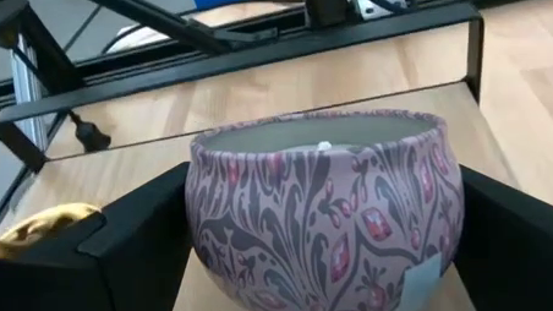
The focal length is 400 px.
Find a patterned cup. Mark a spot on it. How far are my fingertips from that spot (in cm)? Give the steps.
Where the fingertips would meet: pixel (312, 176), depth ≈ 10.9 cm
Patterned cup: pixel (326, 224), depth ≈ 7.0 cm
Forward = object depth - fingertip depth = 7.0 - 10.9 = -3.9 cm
Right of the fingertips ≈ -0.1 cm
Down from the fingertips ≈ 0.2 cm
Distance = sqrt(forward^2 + right^2 + down^2) = sqrt((-3.9)^2 + (-0.1)^2 + 0.2^2) = 3.9 cm
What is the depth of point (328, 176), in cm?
7.0
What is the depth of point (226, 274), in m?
0.079
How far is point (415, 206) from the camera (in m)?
0.072
